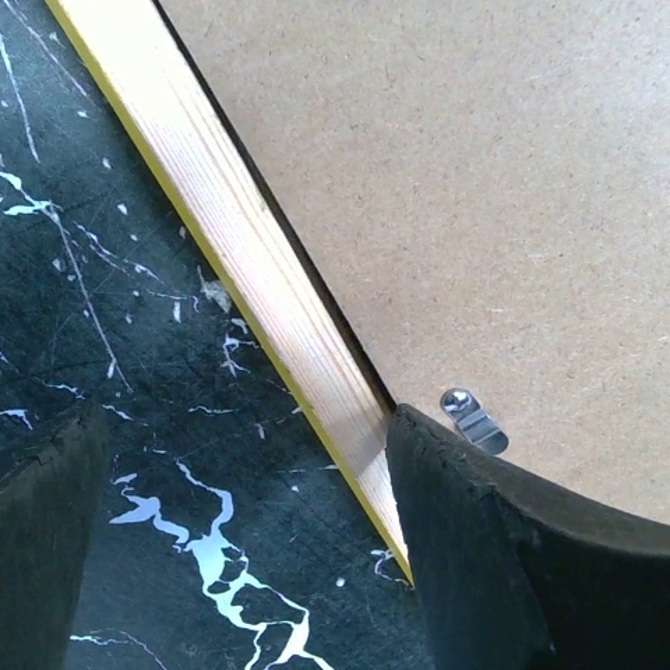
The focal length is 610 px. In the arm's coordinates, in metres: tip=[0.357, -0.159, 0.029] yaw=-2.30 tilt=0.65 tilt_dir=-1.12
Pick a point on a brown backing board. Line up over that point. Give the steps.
Brown backing board: at (559, 170)
Spot straight below the gripper: (233, 396)
Offset right in the image ≈ 0.083 m
Offset up in the image ≈ 0.058 m
Image right, in the arm's axes = (cos(yaw), sin(yaw)) = (cos(-2.30), sin(-2.30)) = (-0.666, -0.746)
Image up, in the arm's axes = (-sin(yaw), cos(yaw)) = (0.746, -0.666)
Move = offset right × image right + offset up × image up = 0.083 × (-0.666, -0.746) + 0.058 × (0.746, -0.666) = (-0.012, -0.101) m
New position = tip + move = (0.357, -0.159) + (-0.012, -0.101) = (0.345, -0.260) m
Length of the move = √((-0.012)² + (-0.101)²) = 0.102 m
Lined up already (within 0.02 m)? 0.102 ≥ 0.02, so no
